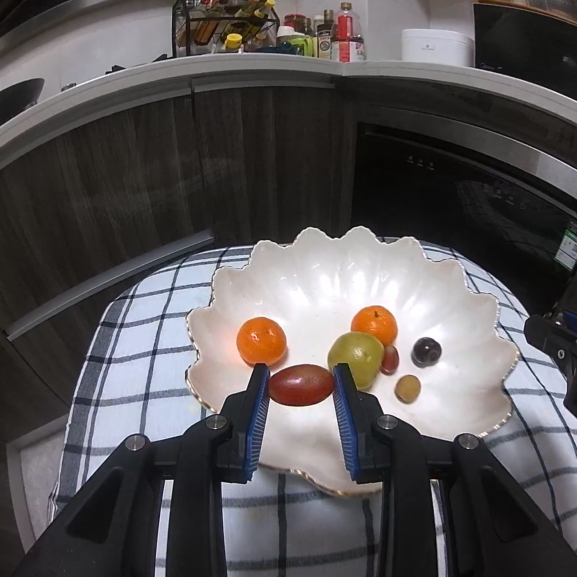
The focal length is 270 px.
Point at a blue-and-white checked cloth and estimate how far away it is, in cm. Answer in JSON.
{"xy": [282, 527], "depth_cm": 14.7}
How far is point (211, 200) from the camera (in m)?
0.543
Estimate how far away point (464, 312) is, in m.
0.248
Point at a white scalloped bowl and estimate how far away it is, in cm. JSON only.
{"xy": [310, 285], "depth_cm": 31.6}
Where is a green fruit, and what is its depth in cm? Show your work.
Pixel: (359, 349)
Edges: (334, 341), (378, 371)
Apparent span = sqrt((378 - 334)**2 + (371 - 341)**2) = 53 px
Real span ~ 4.3 cm
Distance from the camera = focal length * real span / apparent span = 270 * 4.3 / 53 = 21.9 cm
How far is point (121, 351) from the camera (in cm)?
26.1
